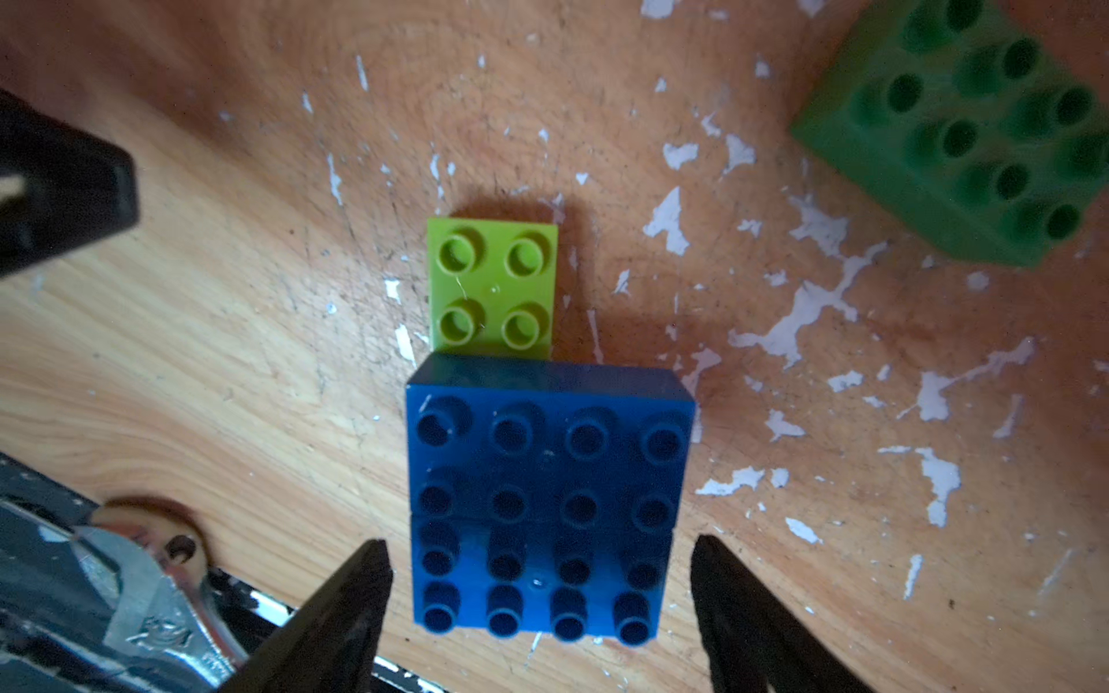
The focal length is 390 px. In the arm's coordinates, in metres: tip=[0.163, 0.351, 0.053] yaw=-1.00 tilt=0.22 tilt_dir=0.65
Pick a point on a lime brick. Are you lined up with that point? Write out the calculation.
Lime brick: at (492, 281)
Spot straight below the gripper: (546, 546)
Error right in the picture ≈ -0.015 m
Error up in the picture ≈ 0.060 m
Picture right, in the arm's axes = (cos(yaw), sin(yaw)) = (cos(-1.00), sin(-1.00)) = (0.540, -0.841)
Picture up, in the arm's axes = (-sin(yaw), cos(yaw)) = (0.841, 0.540)
Move = error right × picture right + error up × picture up = -0.015 × (0.540, -0.841) + 0.060 × (0.841, 0.540) = (0.042, 0.045) m
Goal = tip + move = (0.163, 0.351) + (0.042, 0.045) = (0.205, 0.396) m
Distance to move = √(0.042² + 0.045²) = 0.062 m
Lined up (within 0.02 m)? 0.062 ≥ 0.02, so no
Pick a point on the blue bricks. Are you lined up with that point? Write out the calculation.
Blue bricks: at (549, 499)
Spot straight below the gripper: (546, 546)
Error right in the picture ≈ 0.001 m
Error up in the picture ≈ 0.012 m
Picture right, in the arm's axes = (cos(yaw), sin(yaw)) = (cos(-1.00), sin(-1.00)) = (0.540, -0.841)
Picture up, in the arm's axes = (-sin(yaw), cos(yaw)) = (0.841, 0.540)
Move = error right × picture right + error up × picture up = 0.001 × (0.540, -0.841) + 0.012 × (0.841, 0.540) = (0.011, 0.006) m
Goal = tip + move = (0.163, 0.351) + (0.011, 0.006) = (0.174, 0.357) m
Distance to move = √(0.011² + 0.006²) = 0.013 m
Lined up (within 0.02 m)? 0.013 < 0.02, so yes
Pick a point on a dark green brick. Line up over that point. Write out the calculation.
Dark green brick: at (971, 126)
Spot straight below the gripper: (546, 546)
Error right in the picture ≈ 0.092 m
Error up in the picture ≈ 0.094 m
Picture right, in the arm's axes = (cos(yaw), sin(yaw)) = (cos(-1.00), sin(-1.00)) = (0.540, -0.841)
Picture up, in the arm's axes = (-sin(yaw), cos(yaw)) = (0.841, 0.540)
Move = error right × picture right + error up × picture up = 0.092 × (0.540, -0.841) + 0.094 × (0.841, 0.540) = (0.129, -0.027) m
Goal = tip + move = (0.163, 0.351) + (0.129, -0.027) = (0.292, 0.324) m
Distance to move = √(0.129² + (-0.027)²) = 0.132 m
Lined up already (within 0.02 m)? 0.132 ≥ 0.02, so no
